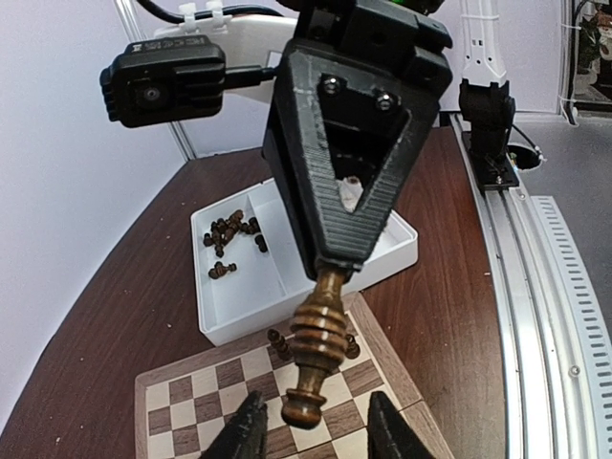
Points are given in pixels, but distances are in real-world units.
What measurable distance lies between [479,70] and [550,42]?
338 millimetres

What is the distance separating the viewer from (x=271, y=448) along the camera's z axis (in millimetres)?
238

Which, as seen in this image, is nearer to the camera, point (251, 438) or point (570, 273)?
point (251, 438)

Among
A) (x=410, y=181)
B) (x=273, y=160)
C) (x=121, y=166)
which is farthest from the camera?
(x=121, y=166)

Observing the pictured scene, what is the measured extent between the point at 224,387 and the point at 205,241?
0.275 meters

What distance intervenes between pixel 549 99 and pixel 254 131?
29.65 inches

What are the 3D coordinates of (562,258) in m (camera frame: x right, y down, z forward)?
(0.307, 0.024, 0.318)

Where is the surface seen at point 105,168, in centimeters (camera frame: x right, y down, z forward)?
(-48.2, -16.2, 62.5)

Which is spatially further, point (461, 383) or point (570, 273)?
point (570, 273)

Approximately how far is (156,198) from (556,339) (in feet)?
2.699

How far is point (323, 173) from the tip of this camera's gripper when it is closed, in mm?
74

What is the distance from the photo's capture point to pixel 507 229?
1.247 feet

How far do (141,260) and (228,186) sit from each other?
0.238 m

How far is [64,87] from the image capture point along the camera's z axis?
19.58 inches

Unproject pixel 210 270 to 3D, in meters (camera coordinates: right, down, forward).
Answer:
(-0.150, 0.045, 0.447)

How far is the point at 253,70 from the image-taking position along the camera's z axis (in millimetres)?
132

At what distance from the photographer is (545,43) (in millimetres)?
480

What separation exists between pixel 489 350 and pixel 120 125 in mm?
849

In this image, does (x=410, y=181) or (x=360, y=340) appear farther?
(x=410, y=181)

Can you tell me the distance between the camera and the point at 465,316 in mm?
312

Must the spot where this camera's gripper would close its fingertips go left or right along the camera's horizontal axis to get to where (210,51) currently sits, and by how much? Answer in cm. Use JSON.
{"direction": "left", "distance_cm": 4.3}

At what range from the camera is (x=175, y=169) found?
854mm

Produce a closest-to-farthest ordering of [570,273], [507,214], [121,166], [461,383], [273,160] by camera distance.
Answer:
1. [273,160]
2. [461,383]
3. [570,273]
4. [507,214]
5. [121,166]

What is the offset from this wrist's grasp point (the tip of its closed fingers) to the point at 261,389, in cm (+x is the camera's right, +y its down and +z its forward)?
(-5.2, 9.2, 19.1)

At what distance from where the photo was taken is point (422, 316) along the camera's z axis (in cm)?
32.7

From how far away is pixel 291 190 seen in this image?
0.118 meters

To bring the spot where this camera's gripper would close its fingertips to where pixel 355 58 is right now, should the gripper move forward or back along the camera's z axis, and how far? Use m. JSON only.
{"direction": "forward", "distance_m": 0.020}
